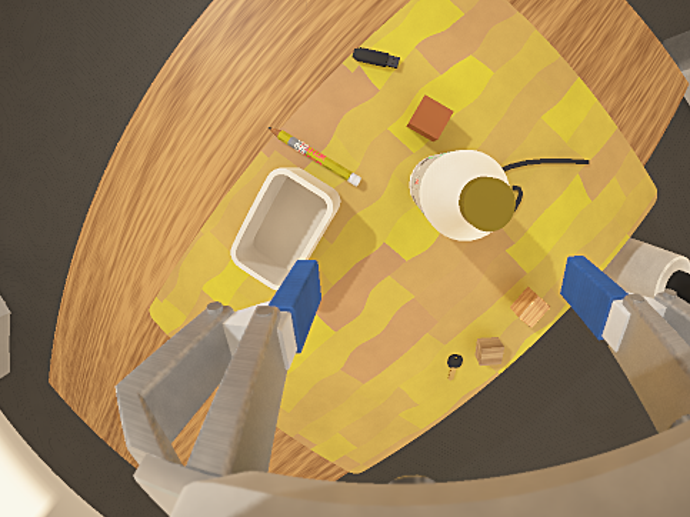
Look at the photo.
What's the camera's distance to the bin @ (283, 224)? Measure in mm. Answer: 360
Figure out whether the bottle @ (475, 200) or the cube @ (430, 119) is nearer the camera. Answer: bottle
What's the depth to the plug @ (376, 57)? Measure in mm. Answer: 295
What's the length of the vector from the cube @ (430, 119) to the plug @ (376, 57)? Measure in mm. Answer: 89
How far is the bin @ (283, 224) to the pencil @ (316, 156)? Measure in mm. Answer: 82
